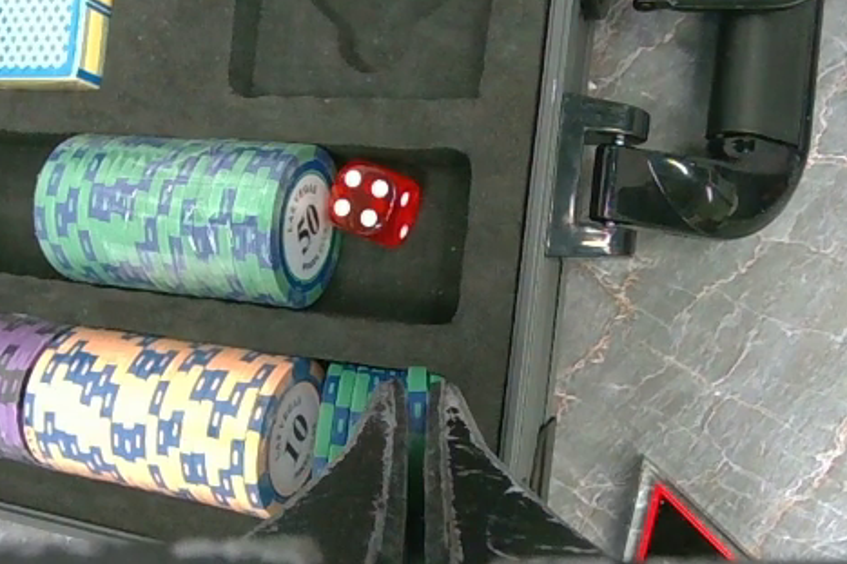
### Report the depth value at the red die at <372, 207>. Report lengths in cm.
19.0 cm

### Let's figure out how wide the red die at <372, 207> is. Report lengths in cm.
2.1 cm

